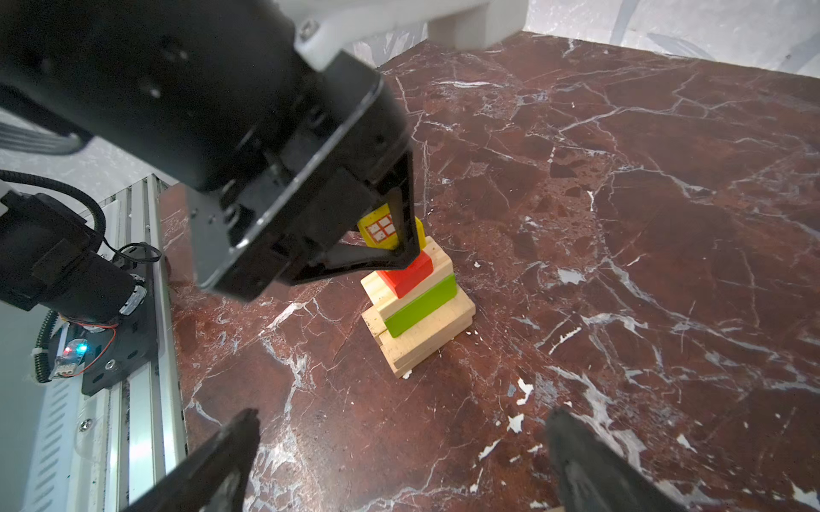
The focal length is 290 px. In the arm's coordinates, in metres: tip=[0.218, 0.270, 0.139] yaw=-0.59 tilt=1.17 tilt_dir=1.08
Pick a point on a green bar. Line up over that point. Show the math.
Green bar: at (440, 294)
Where the gripper would land: (441, 468)
Offset right in the image ≈ 0.015 m
Offset up in the image ≈ 0.097 m
Image right, in the arm's axes = (cos(yaw), sin(yaw)) = (cos(-0.59), sin(-0.59)) = (0.831, -0.556)
Image up, in the arm's axes = (-sin(yaw), cos(yaw)) = (0.556, 0.831)
Move = offset right × image right + offset up × image up = 0.015 × (0.831, -0.556) + 0.097 × (0.556, 0.831) = (0.066, 0.072) m
Goal = tip + move = (0.218, 0.270) + (0.066, 0.072) = (0.284, 0.342) m
Distance to move = √(0.066² + 0.072²) = 0.098 m
Lined up already (within 0.02 m)? 0.098 ≥ 0.02, so no
